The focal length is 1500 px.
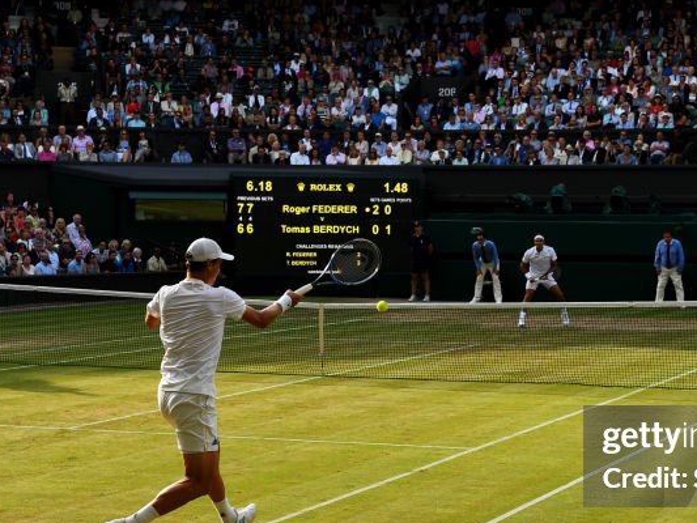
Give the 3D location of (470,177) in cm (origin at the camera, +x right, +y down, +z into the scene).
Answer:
(339, -235, 4183)

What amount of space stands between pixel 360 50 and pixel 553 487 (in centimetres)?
3854

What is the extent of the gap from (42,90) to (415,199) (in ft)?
45.7

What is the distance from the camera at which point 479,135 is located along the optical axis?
43.1 meters

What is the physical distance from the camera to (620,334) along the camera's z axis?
3022 cm

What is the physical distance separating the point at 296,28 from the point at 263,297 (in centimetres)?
1384

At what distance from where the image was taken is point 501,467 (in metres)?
15.4

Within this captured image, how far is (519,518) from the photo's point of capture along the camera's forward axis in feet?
42.2

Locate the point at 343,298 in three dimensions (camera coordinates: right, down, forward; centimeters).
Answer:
(-14, 102, 4106)

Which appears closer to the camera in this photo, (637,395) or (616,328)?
(637,395)

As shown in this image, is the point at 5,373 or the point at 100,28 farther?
the point at 100,28

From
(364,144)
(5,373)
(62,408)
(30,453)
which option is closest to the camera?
(30,453)

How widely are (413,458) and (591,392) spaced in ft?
19.3

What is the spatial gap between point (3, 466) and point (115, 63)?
1353 inches

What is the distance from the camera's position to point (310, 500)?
1378 cm

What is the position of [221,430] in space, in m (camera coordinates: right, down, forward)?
(-1.52, 2.04, 18.16)

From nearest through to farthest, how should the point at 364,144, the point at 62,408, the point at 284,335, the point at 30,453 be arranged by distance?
1. the point at 30,453
2. the point at 62,408
3. the point at 284,335
4. the point at 364,144

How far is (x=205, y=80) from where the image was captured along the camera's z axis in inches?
1921

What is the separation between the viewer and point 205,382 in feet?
35.5

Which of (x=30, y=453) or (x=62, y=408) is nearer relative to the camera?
(x=30, y=453)

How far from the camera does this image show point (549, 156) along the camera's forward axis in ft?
137

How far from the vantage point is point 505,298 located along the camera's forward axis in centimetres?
4014

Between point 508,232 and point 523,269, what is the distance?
6482 millimetres
